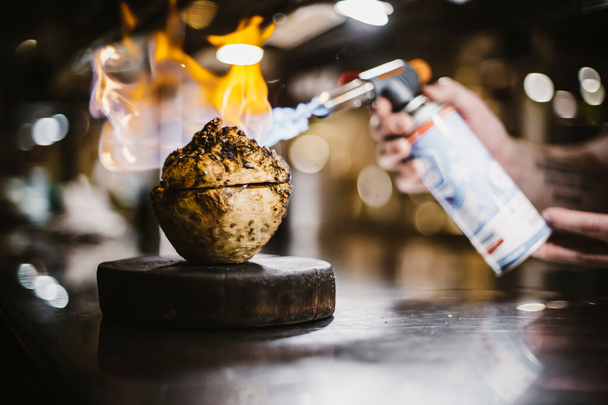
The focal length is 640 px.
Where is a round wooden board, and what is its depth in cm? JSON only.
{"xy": [216, 293], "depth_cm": 47.1}
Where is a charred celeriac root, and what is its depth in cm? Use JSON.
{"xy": [221, 196], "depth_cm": 48.9}
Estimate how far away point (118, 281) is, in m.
0.488
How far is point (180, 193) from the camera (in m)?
0.500
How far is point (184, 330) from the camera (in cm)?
47.8
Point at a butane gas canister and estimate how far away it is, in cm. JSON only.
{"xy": [474, 187], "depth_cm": 58.2}
